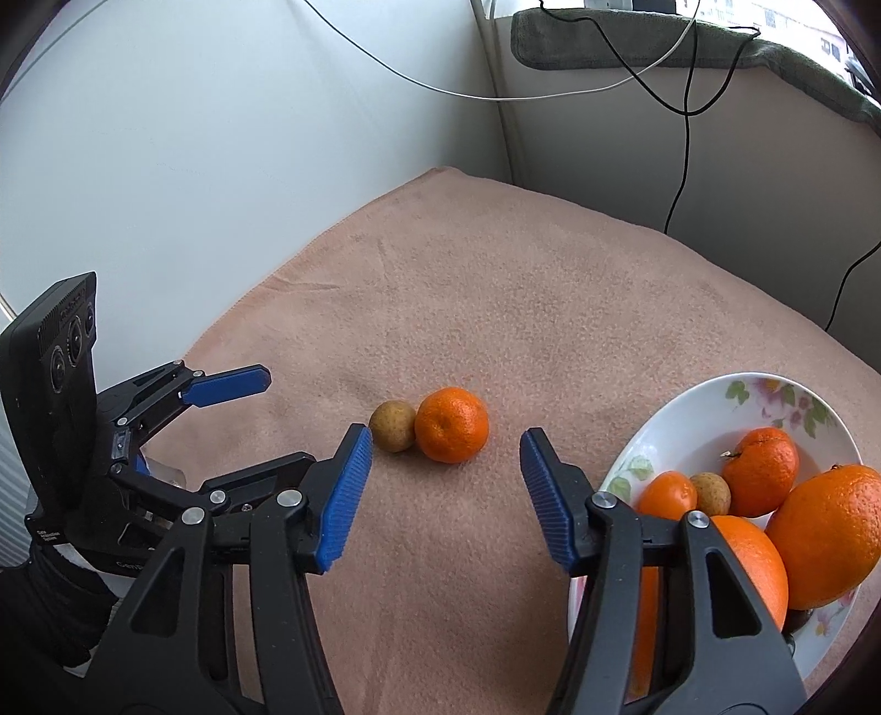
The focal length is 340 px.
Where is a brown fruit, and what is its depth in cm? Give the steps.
Position in the image: (392, 421)
Endpoints: (391, 452), (392, 400)
Size in pixels = √((392 − 391)² + (452 − 400)²) = 52 px
True size ≈ 2.7 cm
Depth = focal length × true size / size in pixels = 340 × 2.7 / 52 = 17.7 cm
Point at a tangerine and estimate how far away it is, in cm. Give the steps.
Position in the image: (451, 425)
Endpoints: (451, 387), (451, 463)
Size in pixels = 463 − 387 = 76 px
True size ≈ 3.7 cm
Depth = focal length × true size / size in pixels = 340 × 3.7 / 76 = 16.6 cm
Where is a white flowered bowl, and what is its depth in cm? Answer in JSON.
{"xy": [686, 435], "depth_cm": 11.9}
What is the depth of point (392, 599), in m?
0.13
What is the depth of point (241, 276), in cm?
29.3
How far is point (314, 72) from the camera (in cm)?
22.8
